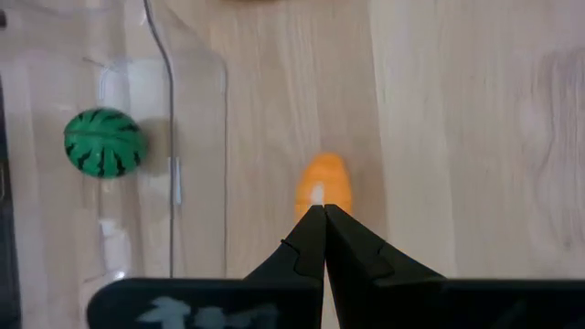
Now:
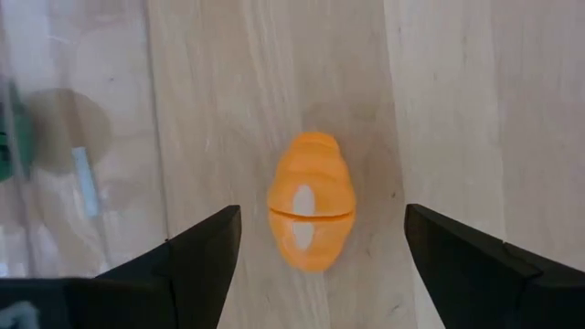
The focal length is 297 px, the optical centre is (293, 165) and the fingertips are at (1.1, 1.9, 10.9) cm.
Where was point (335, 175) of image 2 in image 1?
[340, 181]
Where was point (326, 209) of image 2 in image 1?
[331, 202]
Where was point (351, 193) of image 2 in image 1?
[349, 192]
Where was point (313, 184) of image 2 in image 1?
[325, 186]
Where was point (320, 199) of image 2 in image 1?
[328, 196]
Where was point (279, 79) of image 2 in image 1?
[307, 118]
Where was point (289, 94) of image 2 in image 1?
[313, 127]
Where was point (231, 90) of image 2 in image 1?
[276, 124]
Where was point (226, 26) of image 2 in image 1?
[276, 86]
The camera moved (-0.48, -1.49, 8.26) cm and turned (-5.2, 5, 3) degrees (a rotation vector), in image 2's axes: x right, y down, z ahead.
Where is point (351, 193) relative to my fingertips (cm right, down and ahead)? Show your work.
In image 1: (349, 192)
Lens distortion: small
Corrected for the turn = (349, 192) rotated by (5.2, -5, -3) degrees = (323, 163)
Shift in y = 163 − 193 = -30 px
Pixels from centre = 163 − 165 = -2 px
Depth = (focal length × move down − pixels from centre × move ahead) / shift = (297 × (-1.49) − (-2) × 8.26) / (-30) = (-442.53 − (-16.52)) / (-30) = -426.01 / (-30) = 14.2 cm
Right of the camera = (x − centre x) × depth / focal length = (351 − 293) × 14.2 / 297 = 2.8 cm
Down from the camera = (y − centre y) × depth / focal length = (193 − 165) × 14.2 / 297 = 1.3 cm
From the fingertips = (right, down, depth) − fingertips = (2.8, 1.3, 14.2) − (1.1, 1.9, 10.9) = (1.7, -0.6, 3.3) cm
Between the fingers? no
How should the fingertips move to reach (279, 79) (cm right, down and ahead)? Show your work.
In image 1: (307, 118)
Lens distortion: small, but there's too little parallax to triangulate reliably
Depth ≈ 15.5 cm
Right of the camera = (x − centre x) × depth / focal length = (279 − 293) × 15.5 / 297 = -0.7 cm
Down from the camera = (y − centre y) × depth / focal length = (79 − 165) × 15.5 / 297 = -4.5 cm
From the fingertips = (right, down, depth) − fingertips = (-0.7, -4.5, 15.5) − (1.1, 1.9, 10.9) = (-1.8, -6.4, 4.6) cm
Between the fingers? no
